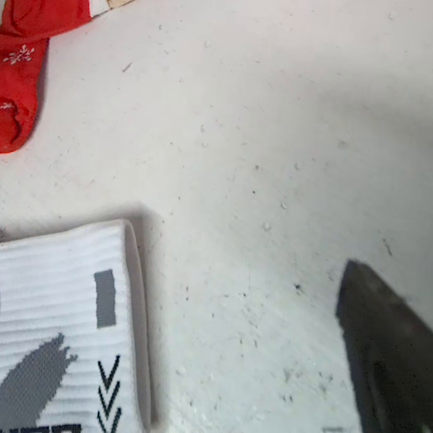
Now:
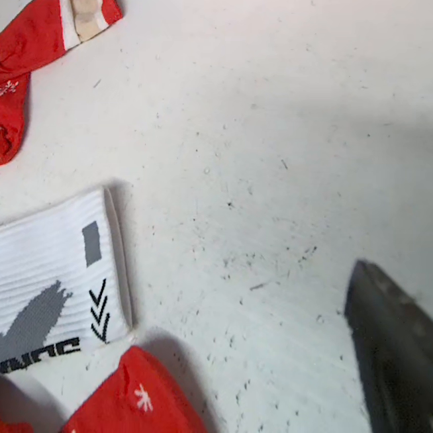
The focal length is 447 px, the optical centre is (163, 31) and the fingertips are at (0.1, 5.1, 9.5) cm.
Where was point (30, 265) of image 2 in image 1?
[29, 304]
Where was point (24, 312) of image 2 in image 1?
[16, 370]
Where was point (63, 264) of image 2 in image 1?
[69, 312]
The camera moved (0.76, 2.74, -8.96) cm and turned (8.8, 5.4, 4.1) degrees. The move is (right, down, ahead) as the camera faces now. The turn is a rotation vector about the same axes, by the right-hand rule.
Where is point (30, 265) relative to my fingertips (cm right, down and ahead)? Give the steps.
Same point in image 1: (29, 304)
Lens distortion: small
Corrected for the turn = (29, 304) rotated by (-8.8, -5.4, -4.1) degrees = (-12, 434)
Shift in y = 434 - 265 = 169 px
Pixels from centre = 434 - 31 = 403 px
Depth = (focal length * move down - pixels from centre * move ahead) / shift = (447 * 2.74 - 403 * (-8.96)) / 169 = (1224.78 - (-3610.88)) / 169 = 4835.66 / 169 = 28.6 cm
Right of the camera ≈ -8.6 cm
Down from the camera ≈ 14.0 cm
From the fingertips = (right, down, depth) - fingertips = (-8.6, 14.0, 28.6) - (0.1, 5.1, 9.5) = (-8.7, 8.9, 19.1) cm
If I closed now, would that point be between the fingertips? no
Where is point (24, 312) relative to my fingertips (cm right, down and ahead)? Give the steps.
Same point in image 1: (16, 370)
Lens distortion: small
Corrected for the turn = (16, 370) rotated by (-8.8, -5.4, -4.1) degrees = (-27, 524)
Shift in y = 524 - 312 = 212 px
Pixels from centre = 524 - 31 = 493 px
Depth = (focal length * move down - pixels from centre * move ahead) / shift = (447 * 2.74 - 493 * (-8.96)) / 212 = (1224.78 - (-4417.28)) / 212 = 5642.06 / 212 = 26.6 cm
Right of the camera ≈ -8.3 cm
Down from the camera ≈ 15.6 cm
From the fingertips = (right, down, depth) - fingertips = (-8.3, 15.6, 26.6) - (0.1, 5.1, 9.5) = (-8.4, 10.5, 17.1) cm
If I closed now, would that point be between the fingertips? no
